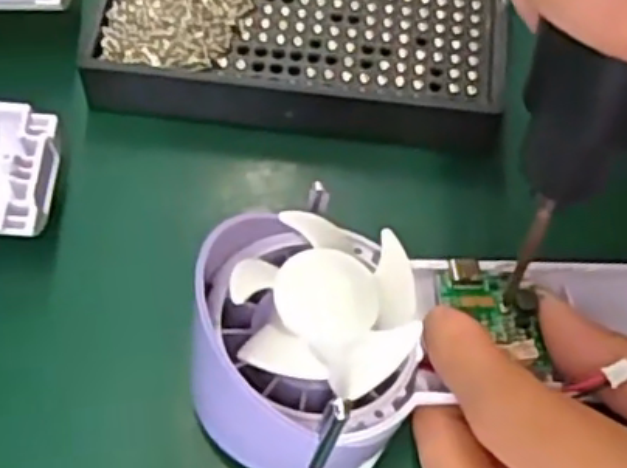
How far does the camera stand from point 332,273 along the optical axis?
0.715 ft

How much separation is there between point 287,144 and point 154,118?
0.046 meters

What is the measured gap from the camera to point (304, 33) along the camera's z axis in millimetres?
294

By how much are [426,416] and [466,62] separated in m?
0.126

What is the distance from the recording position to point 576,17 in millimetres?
154

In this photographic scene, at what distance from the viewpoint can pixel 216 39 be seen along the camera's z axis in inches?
11.41

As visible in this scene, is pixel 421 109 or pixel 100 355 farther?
pixel 100 355

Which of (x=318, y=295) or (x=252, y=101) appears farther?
(x=252, y=101)

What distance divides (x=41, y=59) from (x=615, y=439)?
0.217m

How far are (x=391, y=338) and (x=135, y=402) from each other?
27.9 centimetres

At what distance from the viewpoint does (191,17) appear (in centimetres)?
29.0

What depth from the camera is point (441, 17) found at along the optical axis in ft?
0.979

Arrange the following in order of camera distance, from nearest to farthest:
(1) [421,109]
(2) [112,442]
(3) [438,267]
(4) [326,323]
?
(4) [326,323] < (3) [438,267] < (1) [421,109] < (2) [112,442]

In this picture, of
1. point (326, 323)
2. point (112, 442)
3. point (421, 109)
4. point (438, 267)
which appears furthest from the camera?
point (112, 442)

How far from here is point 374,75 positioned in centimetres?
28.8

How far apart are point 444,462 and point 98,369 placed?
0.917 ft

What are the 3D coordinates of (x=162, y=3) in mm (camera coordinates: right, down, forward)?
(-50, -77, 290)

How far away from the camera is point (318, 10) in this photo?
0.982 feet

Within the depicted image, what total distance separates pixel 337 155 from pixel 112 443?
0.234 m

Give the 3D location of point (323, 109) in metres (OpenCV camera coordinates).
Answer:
(0.003, -0.040, 0.279)

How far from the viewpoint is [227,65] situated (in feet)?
0.943

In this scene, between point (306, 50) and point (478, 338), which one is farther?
point (306, 50)

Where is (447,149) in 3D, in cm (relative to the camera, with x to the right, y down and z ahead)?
(4.5, -2.8, 29.2)
